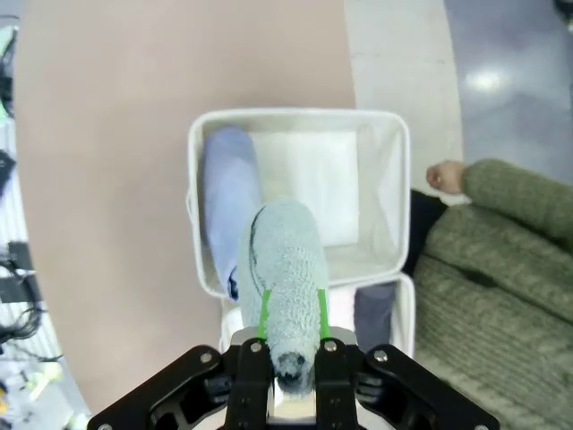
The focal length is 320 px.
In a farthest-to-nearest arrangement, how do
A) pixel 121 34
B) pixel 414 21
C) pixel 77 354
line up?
pixel 414 21 > pixel 77 354 > pixel 121 34

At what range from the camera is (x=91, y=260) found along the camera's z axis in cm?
47.0

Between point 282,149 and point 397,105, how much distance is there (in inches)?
46.96

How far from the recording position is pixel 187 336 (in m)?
0.53

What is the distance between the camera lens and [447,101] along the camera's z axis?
1.52 metres

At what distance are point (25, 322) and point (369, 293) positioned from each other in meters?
0.77

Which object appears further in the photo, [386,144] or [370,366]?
[386,144]

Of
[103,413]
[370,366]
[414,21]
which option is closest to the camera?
[103,413]

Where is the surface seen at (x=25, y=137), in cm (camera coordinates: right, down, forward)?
(-43.9, -14.3, 40.6)

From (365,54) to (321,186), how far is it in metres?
1.17

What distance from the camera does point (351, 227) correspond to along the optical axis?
1.805 ft

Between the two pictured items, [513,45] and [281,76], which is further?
[513,45]

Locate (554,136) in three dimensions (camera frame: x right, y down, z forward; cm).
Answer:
(201.1, -64.7, 179.2)

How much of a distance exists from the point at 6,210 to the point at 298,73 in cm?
68.6

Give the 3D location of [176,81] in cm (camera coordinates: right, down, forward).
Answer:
(-17.1, -21.9, 45.2)

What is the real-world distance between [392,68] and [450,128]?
1.517 feet

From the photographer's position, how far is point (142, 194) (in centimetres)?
47.2

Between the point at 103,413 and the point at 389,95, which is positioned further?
the point at 389,95

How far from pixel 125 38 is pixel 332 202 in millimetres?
439

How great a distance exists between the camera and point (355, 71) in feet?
4.55

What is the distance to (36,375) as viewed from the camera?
0.58 metres

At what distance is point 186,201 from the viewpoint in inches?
19.23

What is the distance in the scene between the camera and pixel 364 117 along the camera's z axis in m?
0.41
